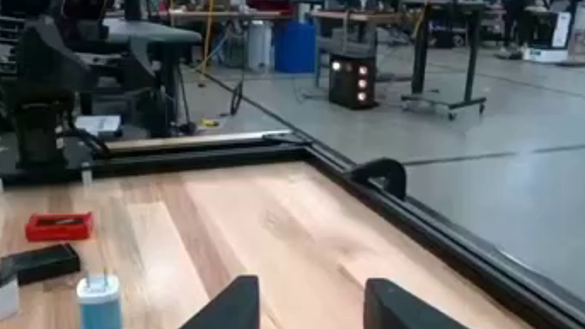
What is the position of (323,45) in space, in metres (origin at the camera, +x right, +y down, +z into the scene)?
(0.251, -0.997, 4.787)

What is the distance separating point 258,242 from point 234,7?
4253 mm

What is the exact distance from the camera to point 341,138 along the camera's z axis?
401.2 cm

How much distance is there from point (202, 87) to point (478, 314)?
4283mm

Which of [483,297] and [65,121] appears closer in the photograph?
[483,297]

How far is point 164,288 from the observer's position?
460 mm

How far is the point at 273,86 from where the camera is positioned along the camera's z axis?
5230 millimetres

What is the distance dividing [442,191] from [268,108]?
6.245 feet

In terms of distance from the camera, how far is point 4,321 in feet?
1.318

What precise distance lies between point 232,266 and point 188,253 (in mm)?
52

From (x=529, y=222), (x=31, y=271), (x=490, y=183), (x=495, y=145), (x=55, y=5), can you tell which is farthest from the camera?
(x=495, y=145)

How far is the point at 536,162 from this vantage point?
369.5 cm

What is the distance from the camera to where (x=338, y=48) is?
462.5cm

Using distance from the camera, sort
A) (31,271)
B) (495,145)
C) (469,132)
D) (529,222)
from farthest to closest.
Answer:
(469,132), (495,145), (529,222), (31,271)

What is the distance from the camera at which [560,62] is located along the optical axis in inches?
218.83

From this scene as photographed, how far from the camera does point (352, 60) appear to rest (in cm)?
457.4

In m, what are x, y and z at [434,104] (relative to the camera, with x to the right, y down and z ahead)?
(1.231, -0.512, 4.976)

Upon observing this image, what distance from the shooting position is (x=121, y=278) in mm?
473

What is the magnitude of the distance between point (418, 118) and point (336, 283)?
14.327 ft

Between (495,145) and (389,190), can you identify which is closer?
(389,190)

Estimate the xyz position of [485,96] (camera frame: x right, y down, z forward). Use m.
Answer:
(1.773, -0.619, 5.278)

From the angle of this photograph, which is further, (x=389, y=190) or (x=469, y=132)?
(x=469, y=132)

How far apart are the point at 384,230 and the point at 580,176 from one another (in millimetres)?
3320
